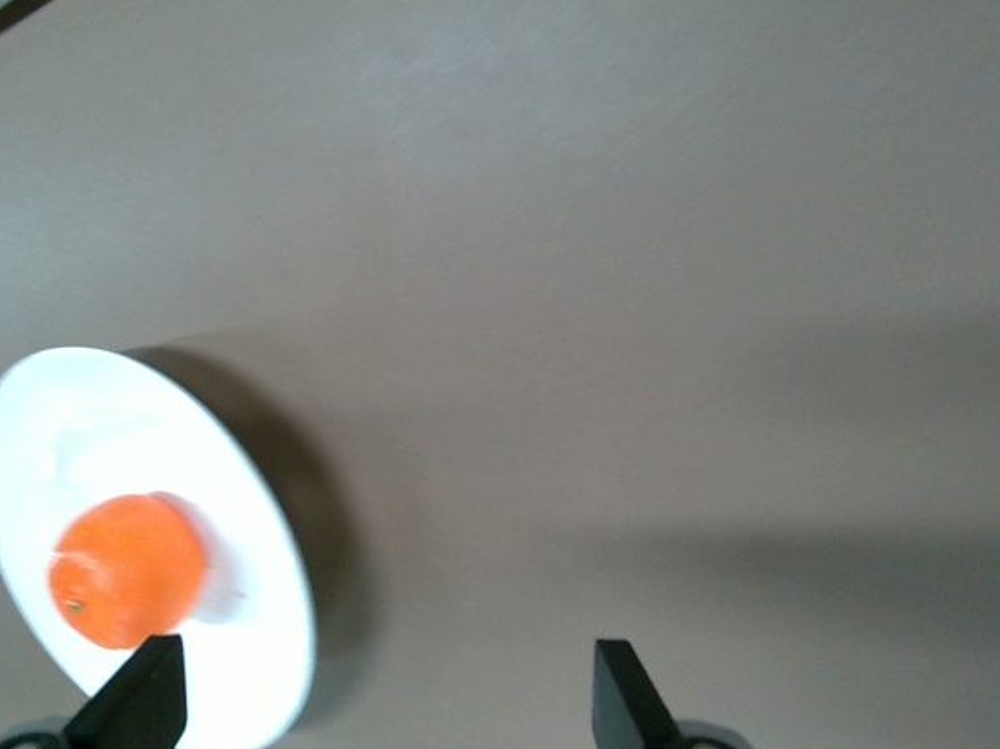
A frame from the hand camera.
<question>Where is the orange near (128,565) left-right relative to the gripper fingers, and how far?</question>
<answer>130 mm left</answer>
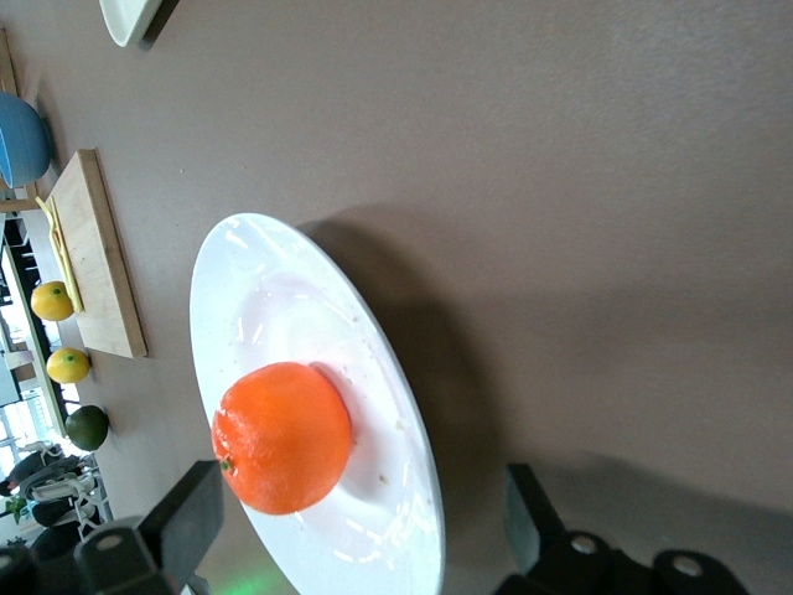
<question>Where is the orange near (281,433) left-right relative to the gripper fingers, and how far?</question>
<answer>42 mm left</answer>
